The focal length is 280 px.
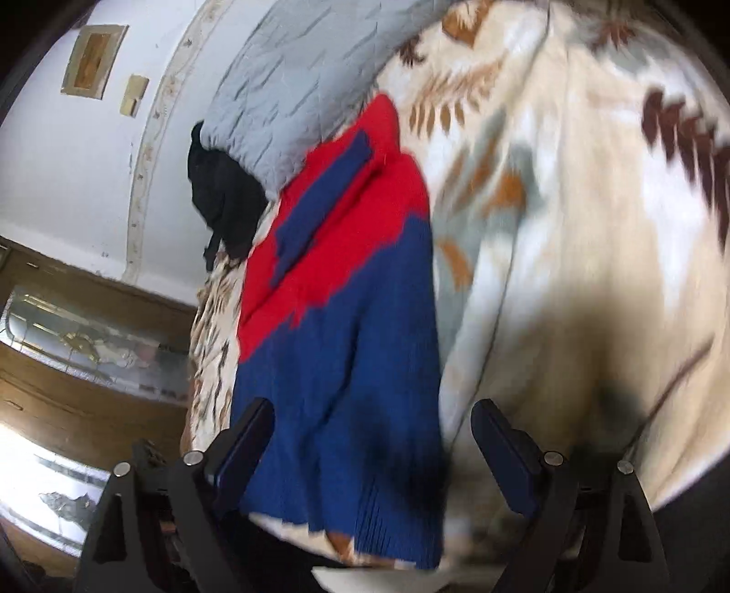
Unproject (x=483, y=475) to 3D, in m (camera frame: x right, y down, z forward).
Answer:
(0.052, 0.071, 0.107)

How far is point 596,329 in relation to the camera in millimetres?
77

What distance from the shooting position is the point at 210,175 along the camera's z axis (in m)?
0.67

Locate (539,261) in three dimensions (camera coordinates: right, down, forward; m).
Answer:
(0.071, -0.025, 0.101)

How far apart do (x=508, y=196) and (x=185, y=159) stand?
3.744 feet

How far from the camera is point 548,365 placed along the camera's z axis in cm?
9.3

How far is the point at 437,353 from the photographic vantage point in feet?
0.47

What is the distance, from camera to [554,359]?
0.09 meters

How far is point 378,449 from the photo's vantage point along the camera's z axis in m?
0.15

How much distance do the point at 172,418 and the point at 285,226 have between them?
4.278 ft

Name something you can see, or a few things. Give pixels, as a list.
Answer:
- white wall (69, 160)

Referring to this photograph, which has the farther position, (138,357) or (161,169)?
(138,357)

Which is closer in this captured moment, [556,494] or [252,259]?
[556,494]

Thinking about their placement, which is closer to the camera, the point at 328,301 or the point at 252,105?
the point at 328,301

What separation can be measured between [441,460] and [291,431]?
15.2 centimetres

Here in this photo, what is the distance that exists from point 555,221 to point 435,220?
91mm

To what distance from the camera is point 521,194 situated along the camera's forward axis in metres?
0.11

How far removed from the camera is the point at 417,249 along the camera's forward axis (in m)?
0.17
